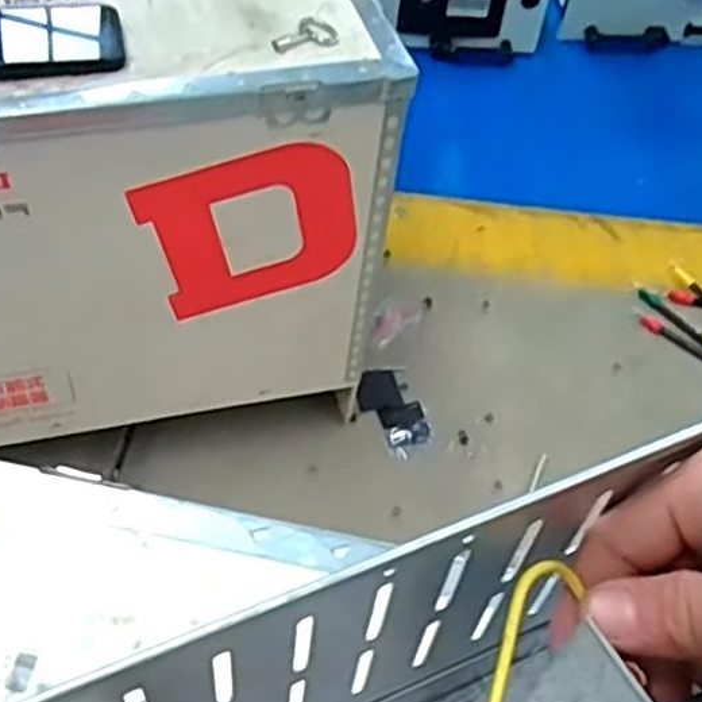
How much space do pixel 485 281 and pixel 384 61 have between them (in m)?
0.562

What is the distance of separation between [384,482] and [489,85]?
883 mm

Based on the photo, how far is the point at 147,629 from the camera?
1.288 feet

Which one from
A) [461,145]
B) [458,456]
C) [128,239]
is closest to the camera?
[128,239]

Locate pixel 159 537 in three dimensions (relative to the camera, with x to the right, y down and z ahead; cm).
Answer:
(-9.2, 9.0, 42.0)

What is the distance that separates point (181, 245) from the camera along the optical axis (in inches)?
30.08

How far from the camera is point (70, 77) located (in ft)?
2.172

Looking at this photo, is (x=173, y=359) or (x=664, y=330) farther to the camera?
(x=664, y=330)

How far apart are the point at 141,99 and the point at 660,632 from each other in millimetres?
528

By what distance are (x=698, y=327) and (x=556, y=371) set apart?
203 millimetres

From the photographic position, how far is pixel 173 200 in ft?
2.404

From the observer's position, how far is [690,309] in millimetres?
1209

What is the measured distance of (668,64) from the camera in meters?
1.646

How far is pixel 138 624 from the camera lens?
1.290 ft

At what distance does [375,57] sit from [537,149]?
0.999 metres

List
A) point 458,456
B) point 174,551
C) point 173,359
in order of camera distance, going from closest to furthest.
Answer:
point 174,551
point 173,359
point 458,456

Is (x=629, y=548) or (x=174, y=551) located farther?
(x=174, y=551)

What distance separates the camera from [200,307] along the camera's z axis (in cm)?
82.1

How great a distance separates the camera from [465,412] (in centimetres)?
107.5

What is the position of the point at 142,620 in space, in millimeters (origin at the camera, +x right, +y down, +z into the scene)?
(-95, 123, 395)

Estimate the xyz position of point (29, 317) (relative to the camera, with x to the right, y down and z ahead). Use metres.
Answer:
(-0.289, -0.030, 0.782)

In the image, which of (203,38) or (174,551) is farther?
(203,38)

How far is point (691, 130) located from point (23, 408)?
4.346 feet
